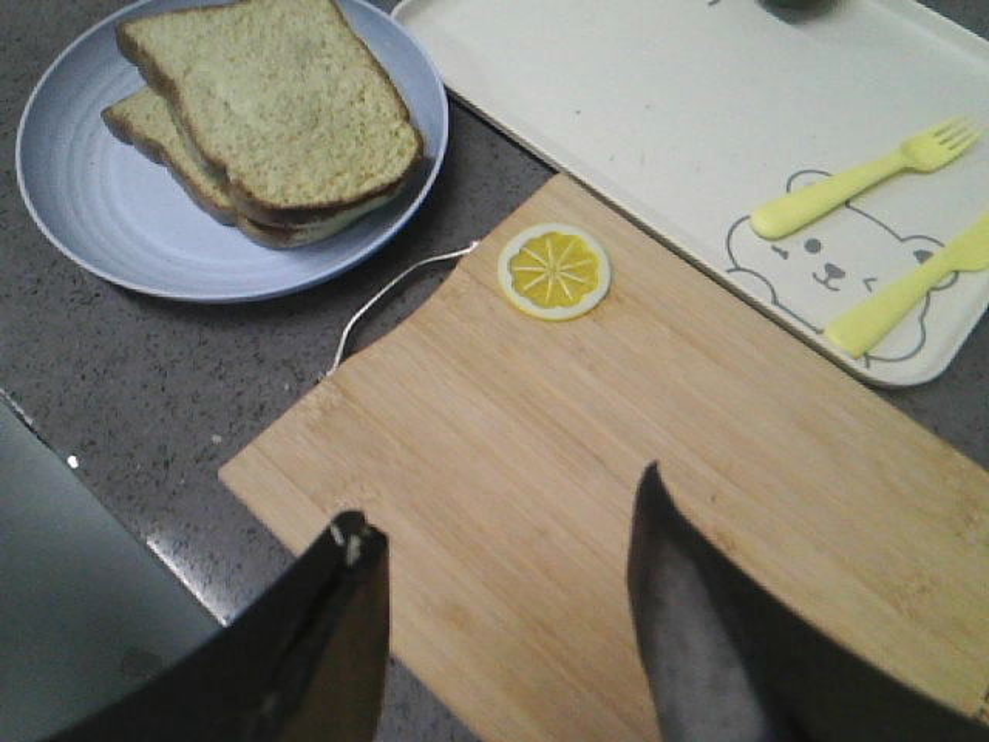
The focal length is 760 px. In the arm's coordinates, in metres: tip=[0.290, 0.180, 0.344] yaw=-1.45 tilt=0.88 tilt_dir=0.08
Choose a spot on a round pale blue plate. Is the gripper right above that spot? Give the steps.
Round pale blue plate: at (112, 207)
Going straight down, the gripper lands at: (484, 706)
Gap right in the picture ≈ -0.201 m
Gap up in the picture ≈ 0.249 m
Picture right, in the arm's axes = (cos(yaw), sin(yaw)) = (cos(-1.45), sin(-1.45)) = (0.121, -0.993)
Picture up, in the arm's axes = (-sin(yaw), cos(yaw)) = (0.993, 0.121)
Move = gap right * picture right + gap up * picture up = -0.201 * (0.121, -0.993) + 0.249 * (0.993, 0.121) = (0.223, 0.230) m
Target = tip + move = (0.290, 0.180) + (0.223, 0.230) = (0.513, 0.410) m
Length of the move = sqrt(0.223^2 + 0.230^2) = 0.320 m
Lined up (within 0.02 m)? 0.320 >= 0.02, so no
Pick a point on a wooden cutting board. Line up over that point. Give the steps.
Wooden cutting board: at (492, 433)
Going straight down, the gripper lands at: (484, 706)
Gap right in the picture ≈ 0.004 m
Gap up in the picture ≈ 0.113 m
Picture right, in the arm's axes = (cos(yaw), sin(yaw)) = (cos(-1.45), sin(-1.45)) = (0.121, -0.993)
Picture up, in the arm's axes = (-sin(yaw), cos(yaw)) = (0.993, 0.121)
Move = gap right * picture right + gap up * picture up = 0.004 * (0.121, -0.993) + 0.113 * (0.993, 0.121) = (0.113, 0.010) m
Target = tip + move = (0.290, 0.180) + (0.113, 0.010) = (0.403, 0.190) m
Length of the move = sqrt(0.113^2 + 0.010^2) = 0.113 m
Lined up before the move (within 0.02 m)? 0.113 >= 0.02, so no
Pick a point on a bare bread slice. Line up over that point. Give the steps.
Bare bread slice: at (289, 108)
Going straight down, the gripper lands at: (484, 706)
Gap right in the picture ≈ -0.098 m
Gap up in the picture ≈ 0.271 m
Picture right, in the arm's axes = (cos(yaw), sin(yaw)) = (cos(-1.45), sin(-1.45)) = (0.121, -0.993)
Picture up, in the arm's axes = (-sin(yaw), cos(yaw)) = (0.993, 0.121)
Move = gap right * picture right + gap up * picture up = -0.098 * (0.121, -0.993) + 0.271 * (0.993, 0.121) = (0.257, 0.130) m
Target = tip + move = (0.290, 0.180) + (0.257, 0.130) = (0.547, 0.310) m
Length of the move = sqrt(0.257^2 + 0.130^2) = 0.288 m
Lined up before the move (within 0.02 m)? 0.288 >= 0.02, so no
